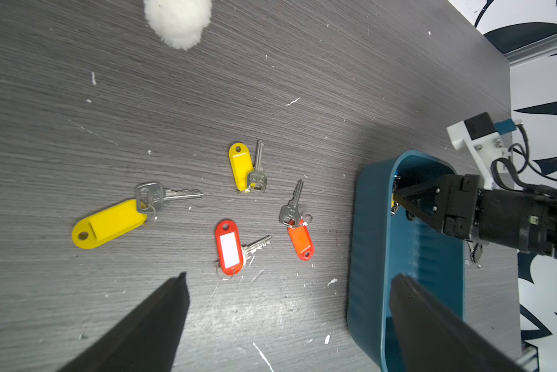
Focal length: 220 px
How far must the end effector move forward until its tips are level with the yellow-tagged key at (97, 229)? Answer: roughly 7 cm
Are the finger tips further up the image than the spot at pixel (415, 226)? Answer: no
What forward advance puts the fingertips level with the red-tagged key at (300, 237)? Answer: roughly 13 cm
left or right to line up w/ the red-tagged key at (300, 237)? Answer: right
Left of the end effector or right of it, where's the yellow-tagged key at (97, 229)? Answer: left
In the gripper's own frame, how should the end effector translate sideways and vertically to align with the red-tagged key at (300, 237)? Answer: 2 cm right, 10 cm down
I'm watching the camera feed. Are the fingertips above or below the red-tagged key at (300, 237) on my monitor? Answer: below
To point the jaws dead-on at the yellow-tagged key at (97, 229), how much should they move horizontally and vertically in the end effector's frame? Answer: 14 cm left, 3 cm down
